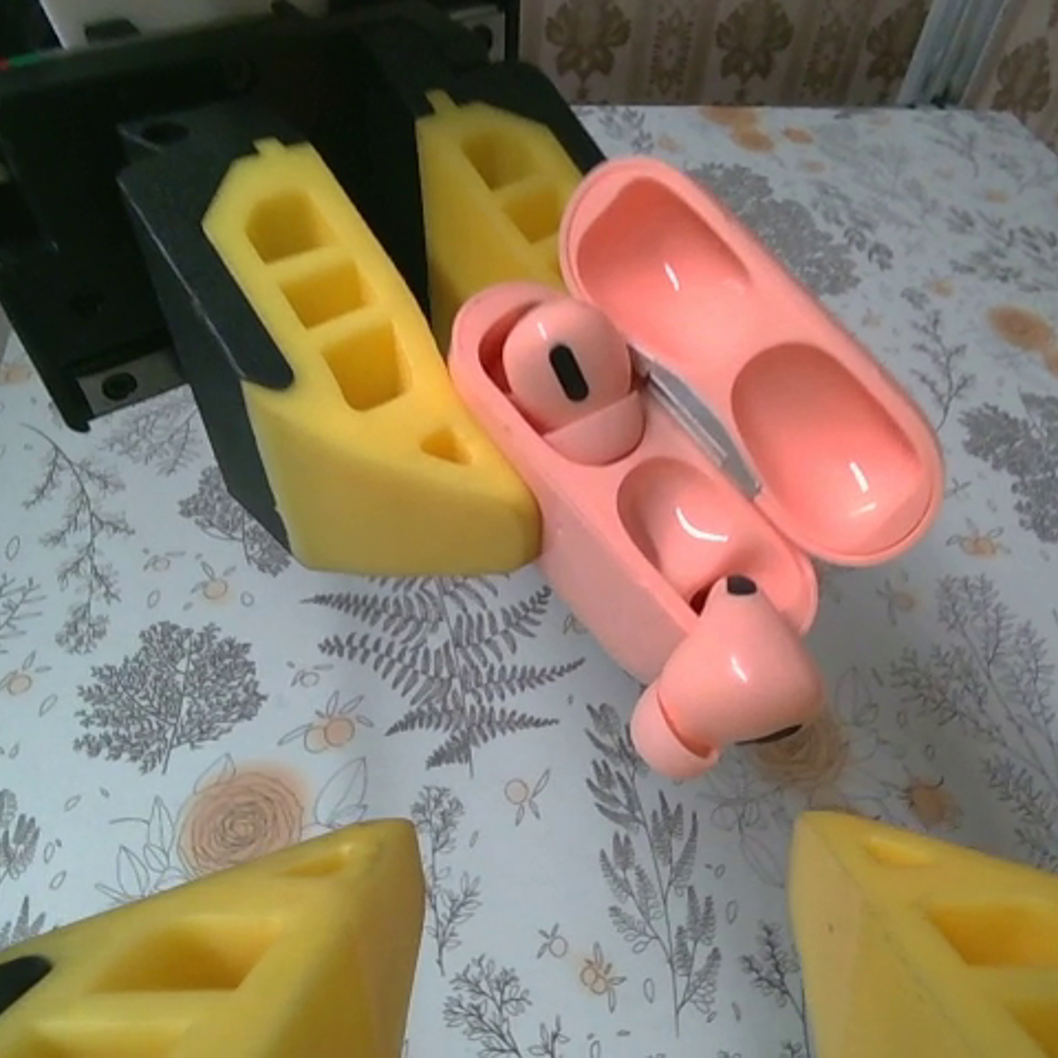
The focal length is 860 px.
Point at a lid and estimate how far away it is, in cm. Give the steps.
Position in the image: (834, 439)
Opposite edges: (582, 181), (915, 539)
Apparent size = √((915 - 582)² + (539 - 181)²) = 489 px
Real size ≈ 5.8 cm
Distance = focal length · real size / apparent size = 860 · 5.8 / 489 = 10.2 cm
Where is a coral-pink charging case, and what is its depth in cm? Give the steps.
Position in the image: (642, 530)
Opposite edges: (541, 559), (814, 299)
Apparent size = √((814 - 541)² + (559 - 299)²) = 377 px
Real size ≈ 4.6 cm
Distance = focal length · real size / apparent size = 860 · 4.6 / 377 = 10.5 cm
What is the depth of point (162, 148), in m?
0.11
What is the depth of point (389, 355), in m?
0.11
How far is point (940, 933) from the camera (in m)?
0.07
